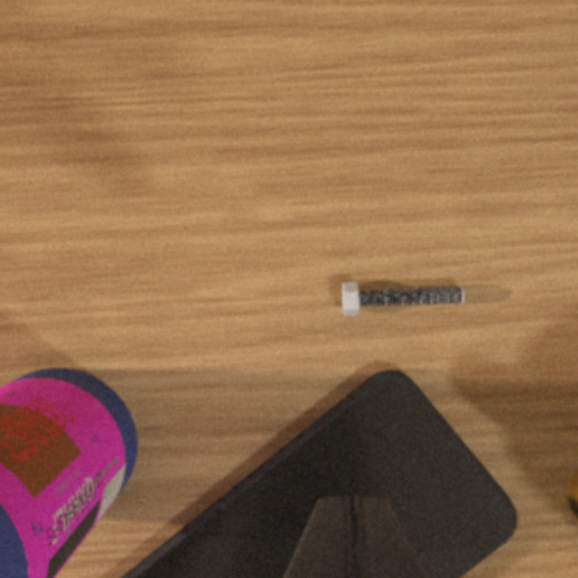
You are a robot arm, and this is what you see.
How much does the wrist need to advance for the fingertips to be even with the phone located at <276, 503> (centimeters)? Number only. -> 11.1
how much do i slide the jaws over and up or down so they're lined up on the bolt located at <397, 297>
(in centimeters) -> 1.6 to the right, then 1.2 up
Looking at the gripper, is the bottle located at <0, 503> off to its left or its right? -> left
